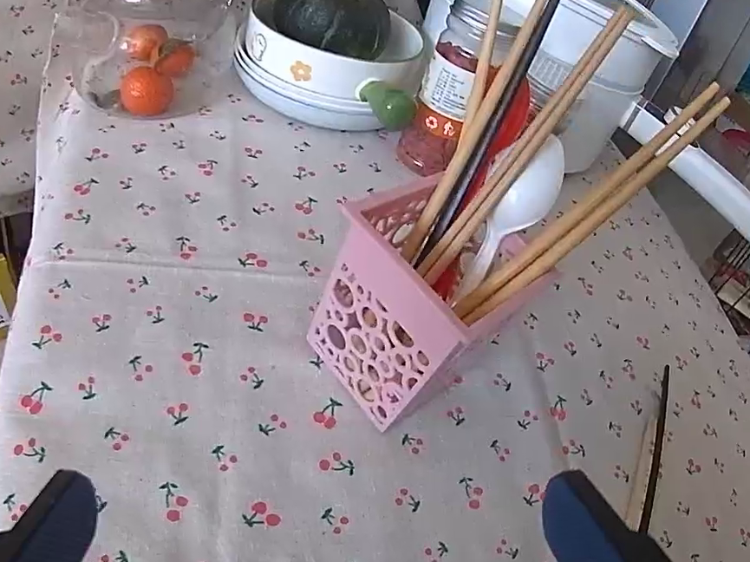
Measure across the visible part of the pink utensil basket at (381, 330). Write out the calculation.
Physical size ≈ 7.2 cm
Edges: (348, 228), (469, 352)
Size in pixels = √((469 - 348)² + (352 - 228)²) = 173 px
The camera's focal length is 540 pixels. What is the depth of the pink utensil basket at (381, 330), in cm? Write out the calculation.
Distance from the camera = focal length × physical size / size in pixels = 540 × 7.2 / 173 = 22.5 cm
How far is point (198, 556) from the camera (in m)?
0.215
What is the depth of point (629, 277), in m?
0.406
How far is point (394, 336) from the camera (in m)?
0.232
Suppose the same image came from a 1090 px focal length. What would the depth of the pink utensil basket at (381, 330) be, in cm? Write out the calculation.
Distance from the camera = focal length × physical size / size in pixels = 1090 × 7.2 / 173 = 45.4 cm
